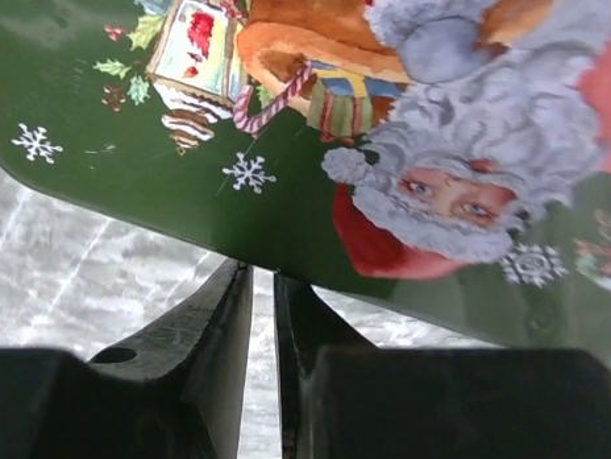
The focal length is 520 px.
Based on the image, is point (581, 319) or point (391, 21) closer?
point (391, 21)

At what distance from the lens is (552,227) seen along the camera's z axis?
0.289 feet

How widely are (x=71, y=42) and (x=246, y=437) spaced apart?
0.235m

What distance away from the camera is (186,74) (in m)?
0.078

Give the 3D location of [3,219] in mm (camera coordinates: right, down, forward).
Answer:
(-111, -3, 184)

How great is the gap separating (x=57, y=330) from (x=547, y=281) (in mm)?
205

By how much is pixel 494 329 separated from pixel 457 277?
0.062 feet

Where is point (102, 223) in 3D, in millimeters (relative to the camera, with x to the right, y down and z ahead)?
(-73, -2, 181)

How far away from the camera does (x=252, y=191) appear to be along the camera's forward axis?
0.306 ft

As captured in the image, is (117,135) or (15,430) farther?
(117,135)

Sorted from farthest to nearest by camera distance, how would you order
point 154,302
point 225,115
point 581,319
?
point 154,302
point 581,319
point 225,115

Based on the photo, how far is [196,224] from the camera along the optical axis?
0.103 metres

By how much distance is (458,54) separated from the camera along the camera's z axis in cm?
6.9

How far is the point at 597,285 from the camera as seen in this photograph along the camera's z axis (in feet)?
0.318

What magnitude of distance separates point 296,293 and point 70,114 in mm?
56

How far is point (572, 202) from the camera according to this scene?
0.084m

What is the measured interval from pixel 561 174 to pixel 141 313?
17.5cm

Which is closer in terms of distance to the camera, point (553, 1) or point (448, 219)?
point (553, 1)

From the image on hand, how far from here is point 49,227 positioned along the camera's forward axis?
185mm

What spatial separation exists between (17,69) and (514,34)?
0.076 m

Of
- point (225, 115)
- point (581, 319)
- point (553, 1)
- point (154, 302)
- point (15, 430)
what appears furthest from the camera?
point (154, 302)

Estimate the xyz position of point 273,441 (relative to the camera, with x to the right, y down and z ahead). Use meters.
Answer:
(-0.017, 0.108, 0.270)

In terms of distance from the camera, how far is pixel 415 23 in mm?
66
